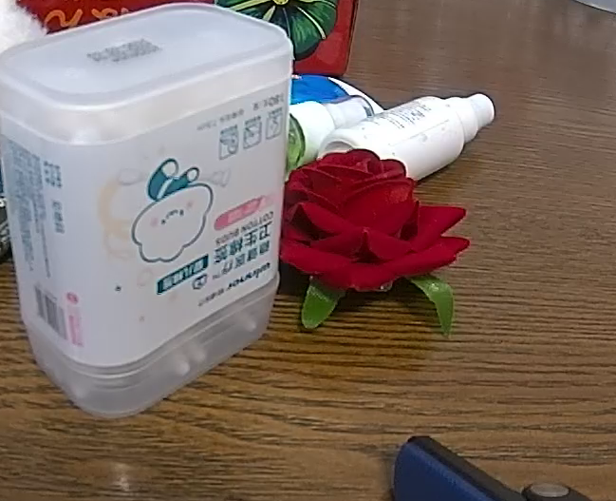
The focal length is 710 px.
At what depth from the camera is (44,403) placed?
6.41 inches

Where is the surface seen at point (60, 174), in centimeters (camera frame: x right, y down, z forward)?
(-4.5, -1.4, 12.4)

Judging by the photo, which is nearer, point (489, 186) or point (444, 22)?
point (489, 186)

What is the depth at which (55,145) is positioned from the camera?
0.121 metres

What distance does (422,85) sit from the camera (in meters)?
0.360

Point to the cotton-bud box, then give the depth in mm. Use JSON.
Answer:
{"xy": [144, 203], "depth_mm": 135}

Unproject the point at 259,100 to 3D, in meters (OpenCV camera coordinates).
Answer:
(-0.010, -0.032, 0.147)

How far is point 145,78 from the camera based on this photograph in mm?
131

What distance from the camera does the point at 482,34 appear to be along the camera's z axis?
455mm

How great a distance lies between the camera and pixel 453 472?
115mm

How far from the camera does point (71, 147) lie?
12.1 centimetres

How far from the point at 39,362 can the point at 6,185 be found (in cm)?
5.2

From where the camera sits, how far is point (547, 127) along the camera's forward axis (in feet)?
1.113

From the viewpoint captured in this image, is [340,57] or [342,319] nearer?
[342,319]

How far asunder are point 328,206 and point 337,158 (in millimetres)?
20

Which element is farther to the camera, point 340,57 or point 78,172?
point 340,57

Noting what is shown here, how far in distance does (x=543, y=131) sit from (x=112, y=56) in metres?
0.251

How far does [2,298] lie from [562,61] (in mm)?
386
